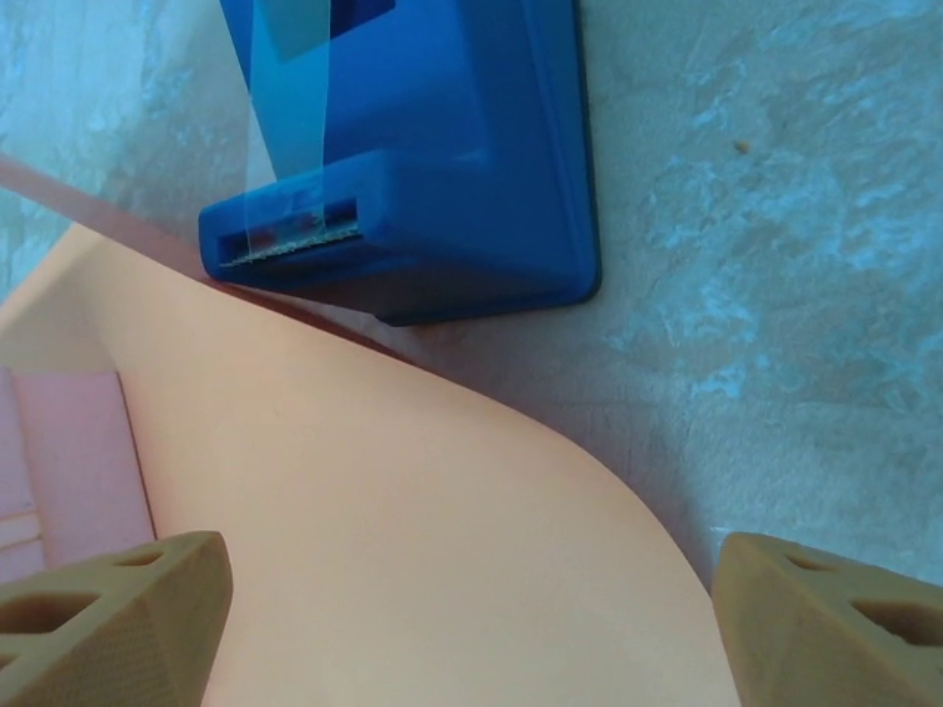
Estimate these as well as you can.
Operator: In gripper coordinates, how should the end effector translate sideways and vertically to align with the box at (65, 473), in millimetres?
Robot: left 143, down 57
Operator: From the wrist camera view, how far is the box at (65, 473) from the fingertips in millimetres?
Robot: 178
